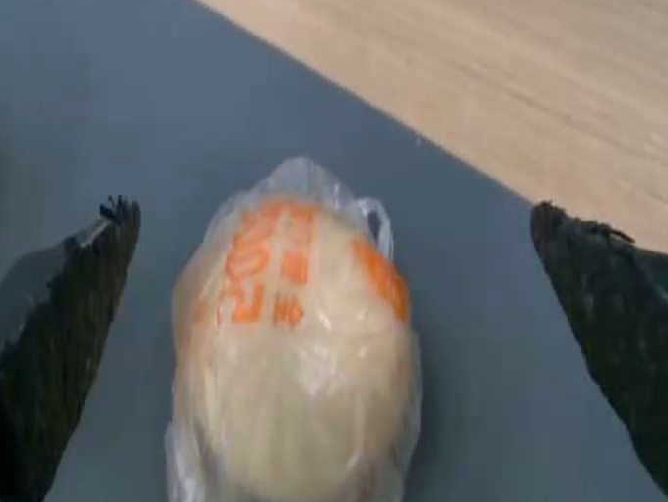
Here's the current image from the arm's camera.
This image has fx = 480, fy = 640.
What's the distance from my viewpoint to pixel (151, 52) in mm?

253 mm

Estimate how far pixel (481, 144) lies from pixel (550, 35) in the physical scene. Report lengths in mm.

81 mm

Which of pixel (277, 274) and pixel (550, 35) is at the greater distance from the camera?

pixel (550, 35)

